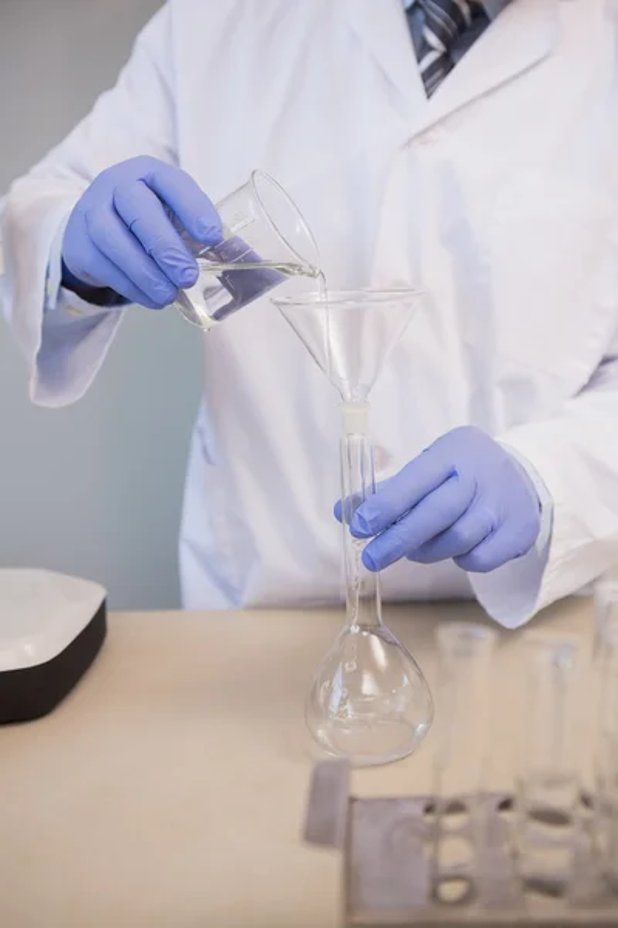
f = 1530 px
the glass test tube seen at (461,752) width across (cm): 2.2
the glass test tube seen at (461,752) observed depth (cm): 68.3
estimated depth of the blue latex glove seen at (451,508) (cm): 85.8
